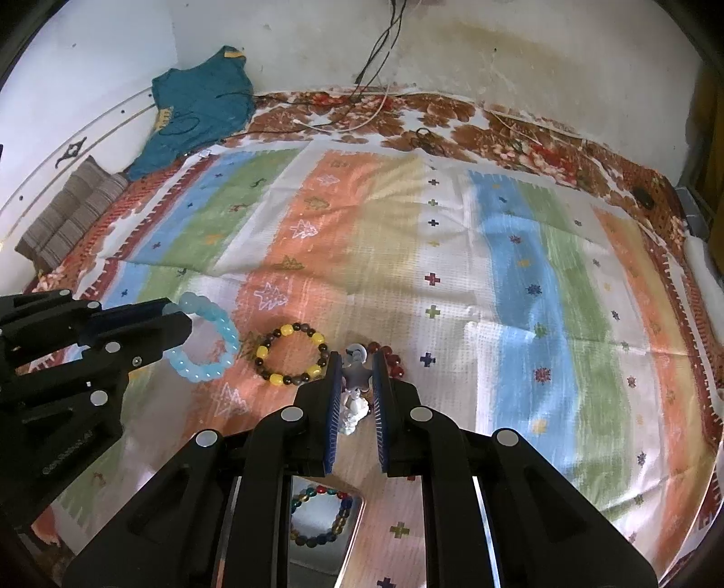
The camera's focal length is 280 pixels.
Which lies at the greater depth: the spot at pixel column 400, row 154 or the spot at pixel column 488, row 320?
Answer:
The spot at pixel column 400, row 154.
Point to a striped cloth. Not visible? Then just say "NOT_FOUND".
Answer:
column 453, row 272
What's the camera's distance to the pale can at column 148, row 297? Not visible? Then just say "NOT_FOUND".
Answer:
NOT_FOUND
